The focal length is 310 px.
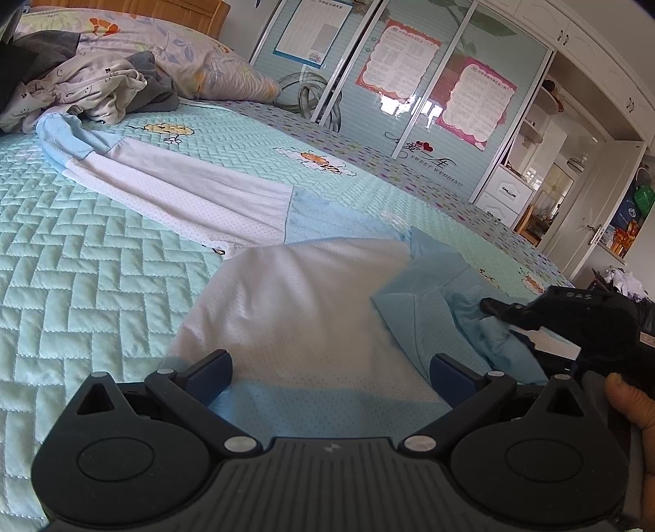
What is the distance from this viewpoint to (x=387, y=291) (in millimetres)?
251

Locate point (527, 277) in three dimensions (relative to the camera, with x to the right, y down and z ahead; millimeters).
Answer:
(466, -17, 620)

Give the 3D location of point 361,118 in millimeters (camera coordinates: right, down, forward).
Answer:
(227, -1221, 2028)

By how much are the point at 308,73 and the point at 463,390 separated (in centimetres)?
242.6

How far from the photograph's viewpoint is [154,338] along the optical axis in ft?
0.442

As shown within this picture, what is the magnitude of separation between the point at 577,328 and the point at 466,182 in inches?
86.74

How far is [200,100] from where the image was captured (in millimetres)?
825

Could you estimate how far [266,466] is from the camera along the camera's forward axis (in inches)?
2.09

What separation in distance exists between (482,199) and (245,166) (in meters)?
2.166

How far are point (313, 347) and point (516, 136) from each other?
7.958 ft

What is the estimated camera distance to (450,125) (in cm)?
189.3

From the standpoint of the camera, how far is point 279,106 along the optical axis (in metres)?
2.047

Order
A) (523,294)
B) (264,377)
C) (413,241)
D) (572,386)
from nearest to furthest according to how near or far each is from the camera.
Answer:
(572,386) → (264,377) → (413,241) → (523,294)

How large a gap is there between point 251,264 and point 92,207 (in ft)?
0.483

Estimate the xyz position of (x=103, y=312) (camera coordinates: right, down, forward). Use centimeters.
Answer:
(-11.9, 1.5, 12.8)

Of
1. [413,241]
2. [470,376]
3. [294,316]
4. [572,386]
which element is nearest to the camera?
[572,386]

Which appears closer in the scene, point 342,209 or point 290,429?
point 290,429

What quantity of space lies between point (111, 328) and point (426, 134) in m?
2.296

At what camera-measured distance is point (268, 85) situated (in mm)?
1189

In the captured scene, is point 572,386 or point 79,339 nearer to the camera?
point 572,386

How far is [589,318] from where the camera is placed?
0.536ft

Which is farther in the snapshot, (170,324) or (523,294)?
(523,294)

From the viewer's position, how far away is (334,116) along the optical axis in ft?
6.732
